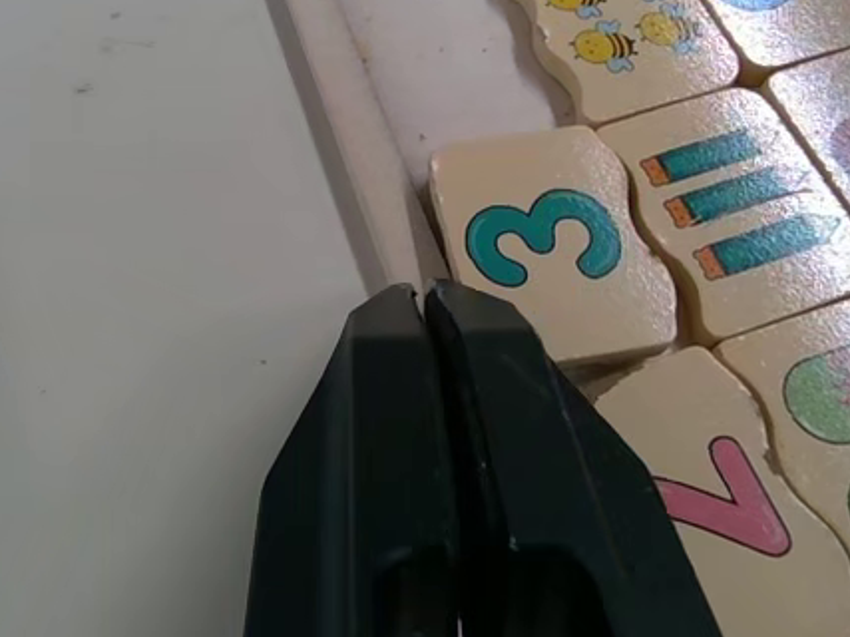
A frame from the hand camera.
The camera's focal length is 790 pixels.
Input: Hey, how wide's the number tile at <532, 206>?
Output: Maybe 1.1 in.
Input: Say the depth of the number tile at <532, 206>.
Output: Roughly 4.5 in from the viewpoint.
